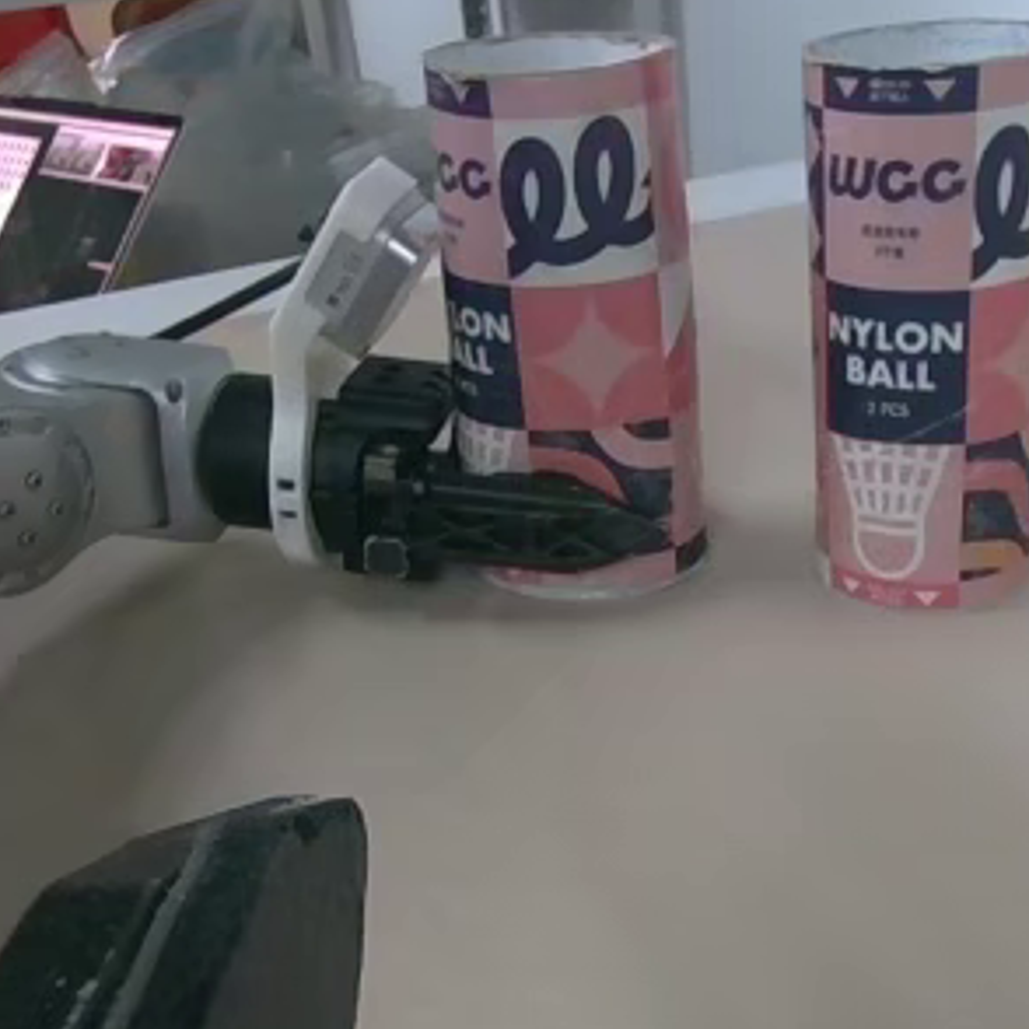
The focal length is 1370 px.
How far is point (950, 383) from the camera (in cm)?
35.4
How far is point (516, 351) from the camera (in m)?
0.368
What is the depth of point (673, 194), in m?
0.362
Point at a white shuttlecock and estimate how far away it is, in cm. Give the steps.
Position in the image: (894, 481)
Opposite edges: (882, 579), (892, 446)
Size in pixels = √((892 − 882)² + (579 − 446)²) = 133 px
Real size ≈ 3.8 cm
Distance = focal length × real size / size in pixels = 1370 × 3.8 / 133 = 39.1 cm
